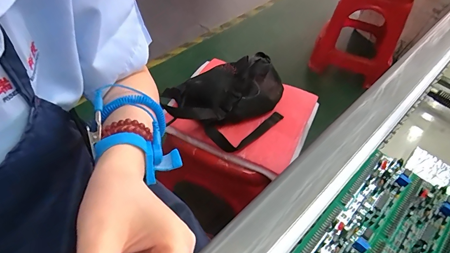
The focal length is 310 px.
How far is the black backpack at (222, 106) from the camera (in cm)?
66.1
